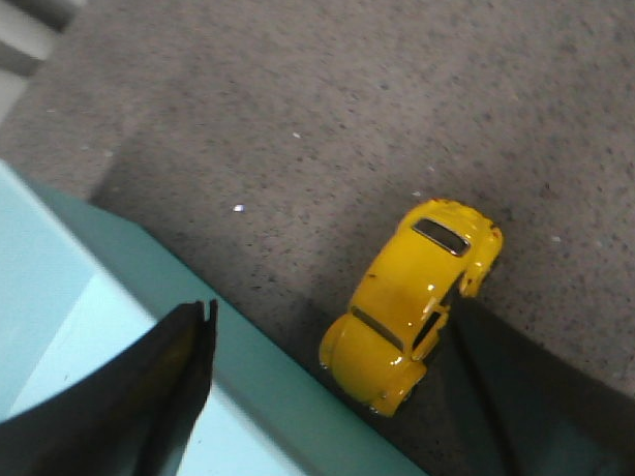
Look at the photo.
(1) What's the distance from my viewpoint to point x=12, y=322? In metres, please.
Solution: About 0.317 meters
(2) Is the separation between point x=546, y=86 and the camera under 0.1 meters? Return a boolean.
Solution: False
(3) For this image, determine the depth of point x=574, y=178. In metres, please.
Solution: About 0.239 meters
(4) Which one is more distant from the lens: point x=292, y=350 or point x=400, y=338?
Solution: Point x=292, y=350
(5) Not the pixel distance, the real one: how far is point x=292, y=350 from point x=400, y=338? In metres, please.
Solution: About 0.083 meters
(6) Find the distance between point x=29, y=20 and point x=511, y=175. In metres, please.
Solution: About 0.402 meters
